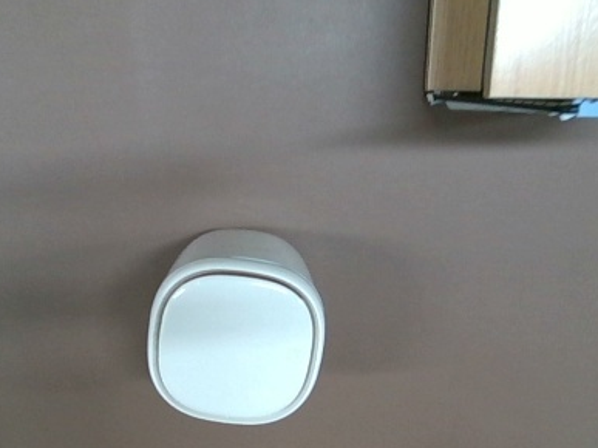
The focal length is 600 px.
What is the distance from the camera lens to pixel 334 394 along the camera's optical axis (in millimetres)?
608

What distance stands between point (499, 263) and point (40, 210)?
44.1cm

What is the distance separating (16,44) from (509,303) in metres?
0.52

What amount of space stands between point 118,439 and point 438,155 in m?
0.43

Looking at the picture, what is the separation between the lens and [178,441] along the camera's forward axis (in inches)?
23.99

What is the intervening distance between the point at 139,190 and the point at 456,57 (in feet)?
0.99

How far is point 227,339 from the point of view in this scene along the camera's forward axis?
0.44m

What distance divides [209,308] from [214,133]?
0.18 metres

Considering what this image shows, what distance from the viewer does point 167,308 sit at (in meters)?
0.43

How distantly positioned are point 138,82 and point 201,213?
0.13m

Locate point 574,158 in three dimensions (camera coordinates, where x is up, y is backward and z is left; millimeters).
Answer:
(60, -567, -254)

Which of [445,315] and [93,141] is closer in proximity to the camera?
[93,141]

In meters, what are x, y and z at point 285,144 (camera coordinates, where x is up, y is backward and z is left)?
(0.072, -0.549, 0.013)

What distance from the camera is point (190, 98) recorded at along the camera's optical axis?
0.54 meters

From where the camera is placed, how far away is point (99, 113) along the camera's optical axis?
0.53 meters

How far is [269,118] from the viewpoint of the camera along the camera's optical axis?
0.54 m

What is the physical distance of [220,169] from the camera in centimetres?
55.0

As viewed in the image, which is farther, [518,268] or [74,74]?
[518,268]

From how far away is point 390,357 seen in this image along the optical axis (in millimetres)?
601

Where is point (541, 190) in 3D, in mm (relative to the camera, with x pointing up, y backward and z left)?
(31, -572, -227)

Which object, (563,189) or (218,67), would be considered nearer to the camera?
(218,67)
